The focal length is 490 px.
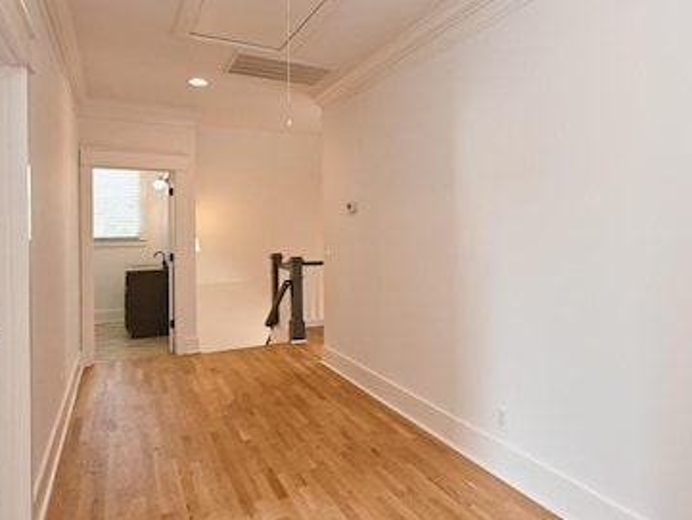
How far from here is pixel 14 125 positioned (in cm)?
221

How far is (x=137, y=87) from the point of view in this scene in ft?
15.8

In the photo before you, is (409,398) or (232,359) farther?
(232,359)

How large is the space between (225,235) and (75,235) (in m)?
2.22

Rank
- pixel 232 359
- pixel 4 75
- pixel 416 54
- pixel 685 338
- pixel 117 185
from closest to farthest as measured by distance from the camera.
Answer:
pixel 685 338 → pixel 4 75 → pixel 416 54 → pixel 232 359 → pixel 117 185

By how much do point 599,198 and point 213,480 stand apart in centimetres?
245

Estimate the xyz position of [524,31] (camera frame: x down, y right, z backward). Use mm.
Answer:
(-1159, 909, -2330)

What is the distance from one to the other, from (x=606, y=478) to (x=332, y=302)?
311 centimetres

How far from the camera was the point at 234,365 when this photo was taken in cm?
517

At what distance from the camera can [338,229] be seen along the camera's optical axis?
470cm

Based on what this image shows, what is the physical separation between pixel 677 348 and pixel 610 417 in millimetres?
458

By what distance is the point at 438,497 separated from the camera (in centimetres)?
253

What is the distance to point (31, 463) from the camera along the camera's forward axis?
2.38 m

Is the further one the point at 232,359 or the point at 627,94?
the point at 232,359

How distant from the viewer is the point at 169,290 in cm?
641

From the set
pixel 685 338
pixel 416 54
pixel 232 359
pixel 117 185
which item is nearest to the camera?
pixel 685 338

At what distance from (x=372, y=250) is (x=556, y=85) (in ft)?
7.10

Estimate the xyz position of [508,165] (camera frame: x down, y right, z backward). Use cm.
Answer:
(-50, 87, -249)

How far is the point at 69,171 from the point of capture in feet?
14.8

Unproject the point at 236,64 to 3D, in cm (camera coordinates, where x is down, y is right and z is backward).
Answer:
(-157, -84, -401)

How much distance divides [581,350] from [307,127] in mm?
5238

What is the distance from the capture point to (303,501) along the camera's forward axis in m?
2.60

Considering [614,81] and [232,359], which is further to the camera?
[232,359]
